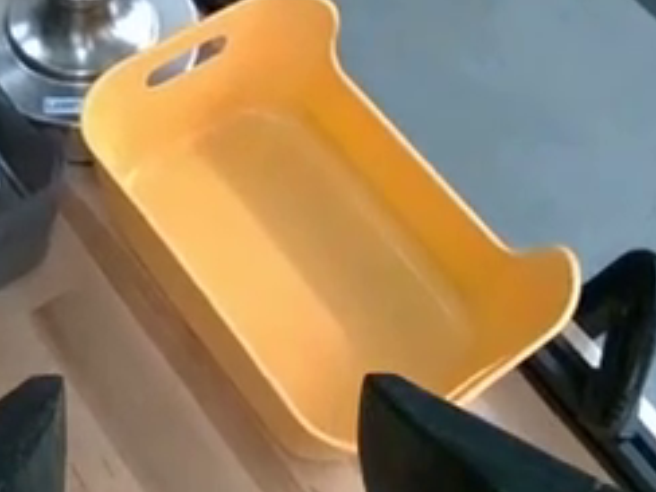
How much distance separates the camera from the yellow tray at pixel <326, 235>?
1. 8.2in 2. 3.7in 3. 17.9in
3
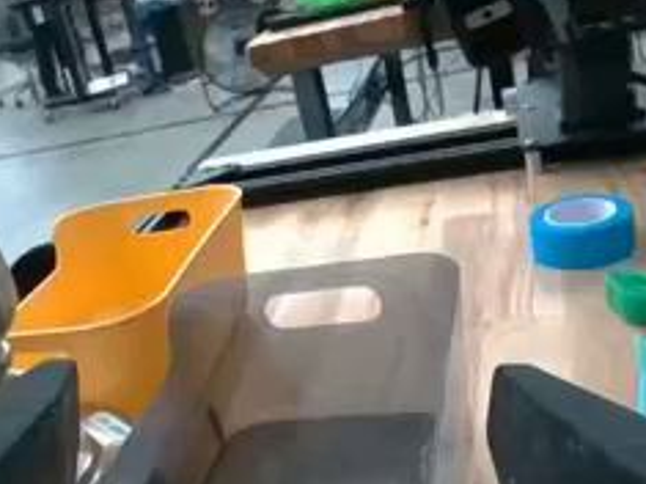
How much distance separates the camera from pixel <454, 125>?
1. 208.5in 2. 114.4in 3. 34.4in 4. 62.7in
3
